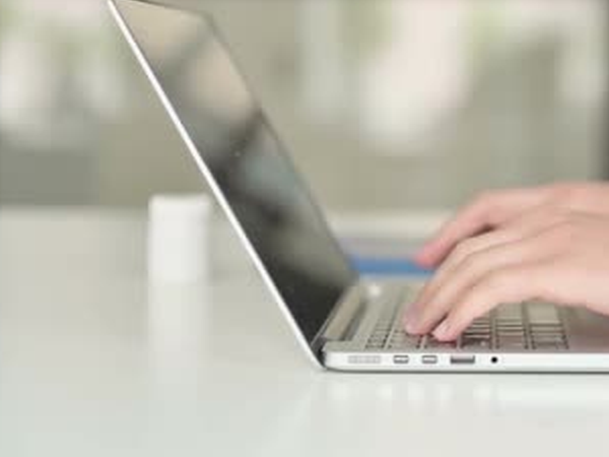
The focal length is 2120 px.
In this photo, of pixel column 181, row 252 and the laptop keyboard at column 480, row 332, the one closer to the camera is the laptop keyboard at column 480, row 332.
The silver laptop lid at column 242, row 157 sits 1.201 m from the camera.
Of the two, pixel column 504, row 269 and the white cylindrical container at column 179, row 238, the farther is the white cylindrical container at column 179, row 238.
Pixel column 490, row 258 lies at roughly 1.081 m from the camera.
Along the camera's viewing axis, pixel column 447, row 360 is 1.065 m out.
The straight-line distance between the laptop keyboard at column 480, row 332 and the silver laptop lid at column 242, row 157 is 0.180 m.
